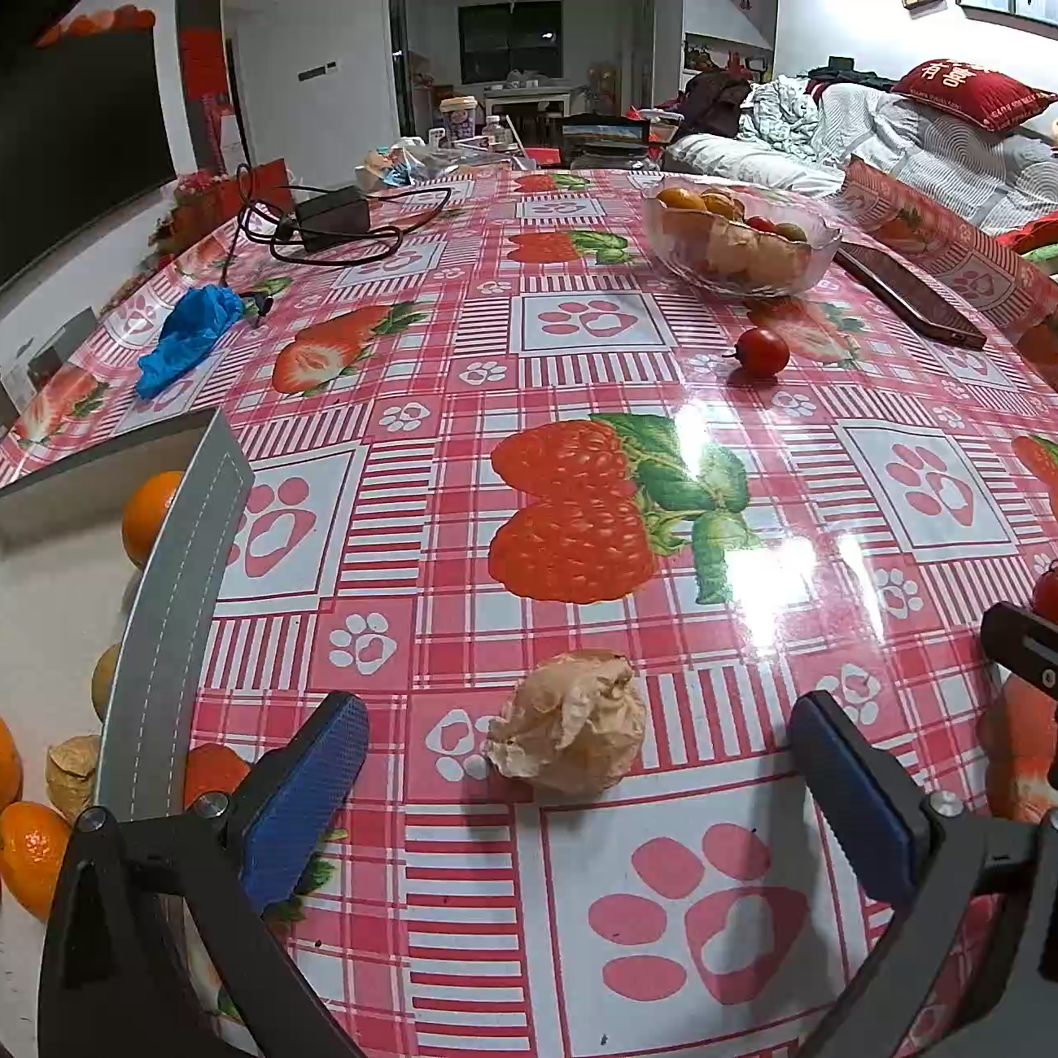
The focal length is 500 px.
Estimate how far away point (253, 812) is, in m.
0.061
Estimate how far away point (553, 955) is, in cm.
7.8
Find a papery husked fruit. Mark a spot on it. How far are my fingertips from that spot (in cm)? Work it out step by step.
Where the fingertips would meet: pixel (577, 686), depth: about 13.1 cm
Papery husked fruit: pixel (566, 721), depth: about 8.3 cm
Forward = object depth - fingertip depth = 8.3 - 13.1 = -4.8 cm
Right of the fingertips: about -0.2 cm
Down from the fingertips: about -0.6 cm
Distance = sqrt(forward^2 + right^2 + down^2) = sqrt((-4.8)^2 + (-0.2)^2 + (-0.6)^2) = 4.8 cm
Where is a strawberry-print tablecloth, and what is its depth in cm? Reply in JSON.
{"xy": [591, 505], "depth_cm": 15.0}
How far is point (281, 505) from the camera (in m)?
0.151
